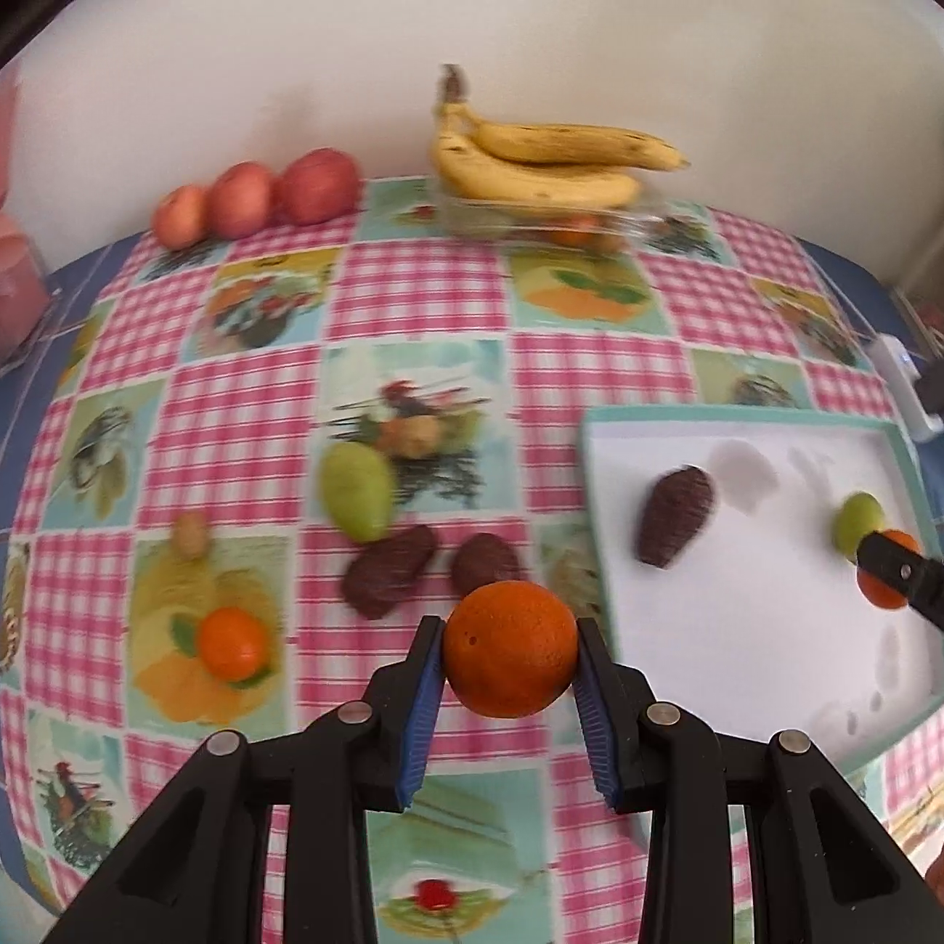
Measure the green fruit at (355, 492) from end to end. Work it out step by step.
True span ≈ 4.7 cm
Edges: (352, 540), (359, 443)
Span in pixels = sqrt((359 - 352)^2 + (540 - 443)^2) = 97 px
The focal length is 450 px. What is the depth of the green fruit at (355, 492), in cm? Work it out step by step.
Depth = focal length * true span / span in pixels = 450 * 4.7 / 97 = 21.8 cm
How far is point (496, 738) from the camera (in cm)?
19.5
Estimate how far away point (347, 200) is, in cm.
31.5
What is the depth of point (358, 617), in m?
0.210
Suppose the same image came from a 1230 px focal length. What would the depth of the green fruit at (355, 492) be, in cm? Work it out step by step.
Depth = focal length * true span / span in pixels = 1230 * 4.7 / 97 = 59.6 cm
